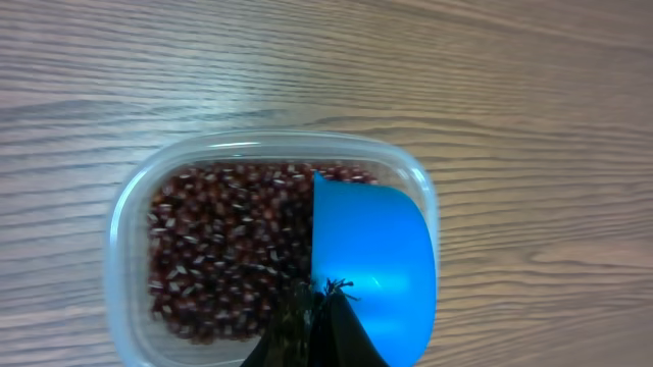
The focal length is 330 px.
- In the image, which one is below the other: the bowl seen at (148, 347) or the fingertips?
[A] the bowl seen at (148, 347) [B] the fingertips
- [A]
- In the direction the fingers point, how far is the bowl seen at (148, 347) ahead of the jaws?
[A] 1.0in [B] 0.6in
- [A]
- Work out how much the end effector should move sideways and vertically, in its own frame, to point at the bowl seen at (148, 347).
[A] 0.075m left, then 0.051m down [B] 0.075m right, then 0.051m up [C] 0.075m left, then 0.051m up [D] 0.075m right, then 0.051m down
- [A]
